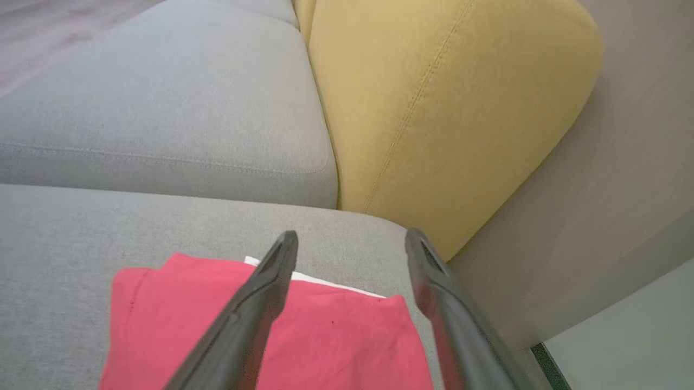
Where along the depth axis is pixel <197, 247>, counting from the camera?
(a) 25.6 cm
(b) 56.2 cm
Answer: (a)
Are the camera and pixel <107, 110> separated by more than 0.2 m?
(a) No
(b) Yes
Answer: (b)
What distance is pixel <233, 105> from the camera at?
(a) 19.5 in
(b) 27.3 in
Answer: (a)
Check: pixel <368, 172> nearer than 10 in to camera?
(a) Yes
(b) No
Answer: (b)
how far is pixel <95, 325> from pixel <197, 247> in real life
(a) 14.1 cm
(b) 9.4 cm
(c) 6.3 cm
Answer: (b)
